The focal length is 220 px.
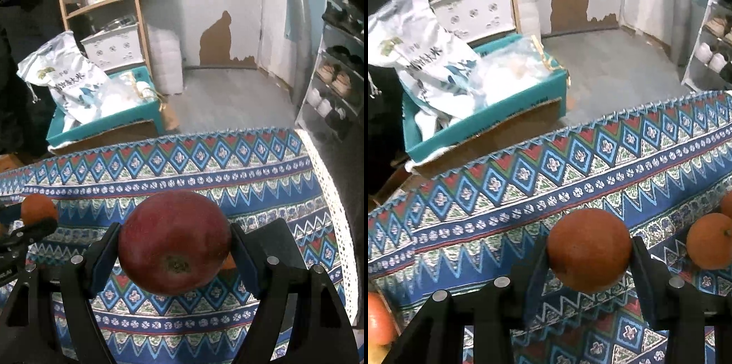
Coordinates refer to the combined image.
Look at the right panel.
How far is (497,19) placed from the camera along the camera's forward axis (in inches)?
18.33

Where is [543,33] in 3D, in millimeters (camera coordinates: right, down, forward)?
(-94, -1038, 1264)

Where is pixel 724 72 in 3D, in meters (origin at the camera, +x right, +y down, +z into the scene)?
(0.739, -0.503, 0.627)

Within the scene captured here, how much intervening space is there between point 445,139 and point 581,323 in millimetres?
353

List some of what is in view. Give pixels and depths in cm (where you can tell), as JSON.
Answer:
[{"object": "white printed bag", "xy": [416, 56]}, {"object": "patterned tablecloth", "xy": [518, 194], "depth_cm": 24.6}, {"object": "teal box", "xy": [490, 113], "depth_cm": 37.0}]

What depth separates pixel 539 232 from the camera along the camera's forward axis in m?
0.226

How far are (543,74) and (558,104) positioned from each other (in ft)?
0.265

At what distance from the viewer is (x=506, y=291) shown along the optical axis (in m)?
0.071

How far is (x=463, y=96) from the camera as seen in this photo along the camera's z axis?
15.79 inches

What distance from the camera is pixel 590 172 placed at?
254 millimetres

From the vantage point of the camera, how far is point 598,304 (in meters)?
0.186

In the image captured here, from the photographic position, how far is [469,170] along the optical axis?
0.252 m

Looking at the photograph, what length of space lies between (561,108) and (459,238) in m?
0.360

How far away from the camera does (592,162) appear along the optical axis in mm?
257

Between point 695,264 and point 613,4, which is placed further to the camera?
point 613,4

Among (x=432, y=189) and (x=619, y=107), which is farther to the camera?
(x=619, y=107)

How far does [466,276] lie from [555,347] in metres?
0.112

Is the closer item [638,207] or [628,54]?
[638,207]
